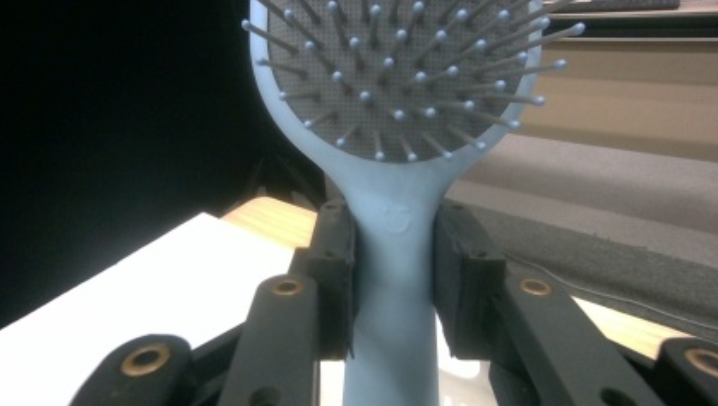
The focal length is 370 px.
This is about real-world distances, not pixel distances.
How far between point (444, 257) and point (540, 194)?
1.864 m

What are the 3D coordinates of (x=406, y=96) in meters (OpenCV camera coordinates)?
(0.011, -0.024, 0.083)

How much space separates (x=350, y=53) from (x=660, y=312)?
1.590 metres

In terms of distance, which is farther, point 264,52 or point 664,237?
point 664,237

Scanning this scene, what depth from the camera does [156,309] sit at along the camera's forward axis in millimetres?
373

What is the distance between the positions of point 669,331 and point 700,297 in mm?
1203

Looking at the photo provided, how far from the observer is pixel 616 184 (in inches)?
69.66

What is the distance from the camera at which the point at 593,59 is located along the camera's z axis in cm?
126.5

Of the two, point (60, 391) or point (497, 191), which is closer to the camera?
point (60, 391)

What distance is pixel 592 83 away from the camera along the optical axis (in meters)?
1.305

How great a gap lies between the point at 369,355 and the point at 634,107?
1550mm

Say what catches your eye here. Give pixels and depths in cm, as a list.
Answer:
- handle (393, 254): 9.1 cm

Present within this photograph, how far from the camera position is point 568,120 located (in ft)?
4.635

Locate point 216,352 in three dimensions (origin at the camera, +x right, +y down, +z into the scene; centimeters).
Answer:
(-2.5, 2.6, 6.6)

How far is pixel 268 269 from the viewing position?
1.329 feet

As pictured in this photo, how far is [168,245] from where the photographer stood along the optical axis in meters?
0.464

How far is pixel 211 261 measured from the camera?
43.0 cm

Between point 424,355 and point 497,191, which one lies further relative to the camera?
point 497,191
